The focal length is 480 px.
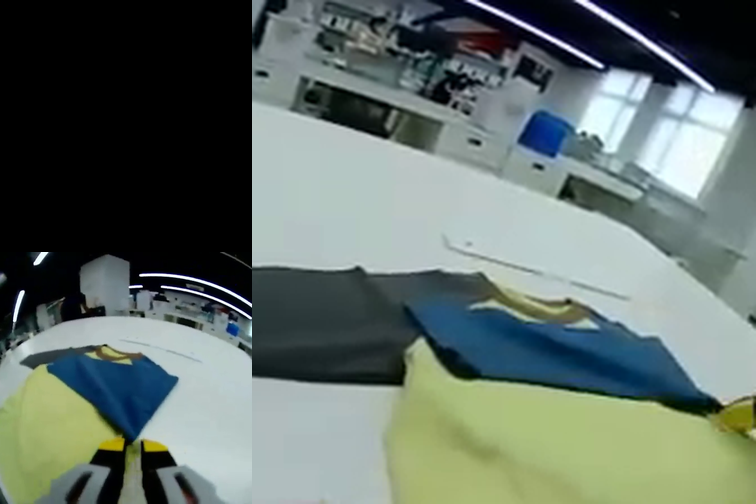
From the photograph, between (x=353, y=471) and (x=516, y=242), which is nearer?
(x=353, y=471)

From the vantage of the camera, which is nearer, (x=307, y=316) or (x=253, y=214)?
(x=307, y=316)

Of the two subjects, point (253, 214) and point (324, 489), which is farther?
point (253, 214)

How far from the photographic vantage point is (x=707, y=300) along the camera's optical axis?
95.6 cm

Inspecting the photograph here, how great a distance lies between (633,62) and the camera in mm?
6286

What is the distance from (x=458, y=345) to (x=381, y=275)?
111 millimetres

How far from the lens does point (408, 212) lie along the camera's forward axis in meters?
0.632

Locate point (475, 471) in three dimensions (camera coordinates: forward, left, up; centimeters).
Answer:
(23.9, 1.6, -11.9)

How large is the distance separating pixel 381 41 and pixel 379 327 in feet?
20.200

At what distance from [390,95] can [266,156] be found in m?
2.106

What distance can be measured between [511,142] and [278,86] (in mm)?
1314

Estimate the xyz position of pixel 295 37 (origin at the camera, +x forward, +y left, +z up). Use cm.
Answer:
(208.8, 105.8, 112.9)

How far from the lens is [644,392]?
1.343 ft

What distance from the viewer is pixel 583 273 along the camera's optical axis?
727mm

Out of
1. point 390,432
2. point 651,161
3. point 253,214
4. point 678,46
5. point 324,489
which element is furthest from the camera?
point 651,161

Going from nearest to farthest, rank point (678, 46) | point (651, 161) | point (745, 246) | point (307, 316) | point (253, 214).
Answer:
point (307, 316)
point (253, 214)
point (745, 246)
point (678, 46)
point (651, 161)

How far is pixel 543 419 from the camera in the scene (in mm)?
312

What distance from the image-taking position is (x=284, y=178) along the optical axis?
0.557 metres

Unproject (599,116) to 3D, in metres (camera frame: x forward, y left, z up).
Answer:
(6.512, -1.342, 1.972)

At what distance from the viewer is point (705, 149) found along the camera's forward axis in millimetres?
5418

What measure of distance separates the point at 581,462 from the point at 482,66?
6.330m

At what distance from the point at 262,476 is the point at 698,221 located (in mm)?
3032

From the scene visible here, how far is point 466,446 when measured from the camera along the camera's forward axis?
10.06 inches
